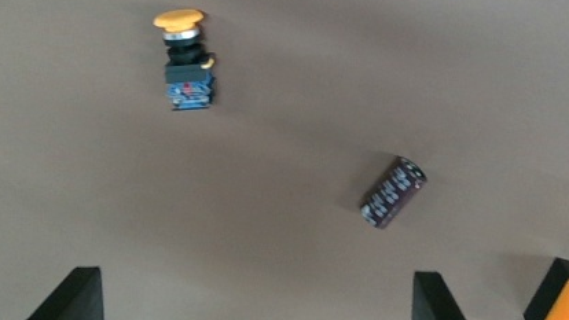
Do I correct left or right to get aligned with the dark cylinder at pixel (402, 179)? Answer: Right.
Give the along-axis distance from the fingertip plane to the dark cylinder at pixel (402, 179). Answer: 0.294 m.
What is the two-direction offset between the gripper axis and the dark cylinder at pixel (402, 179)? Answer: Right 0.104 m, down 0.051 m.
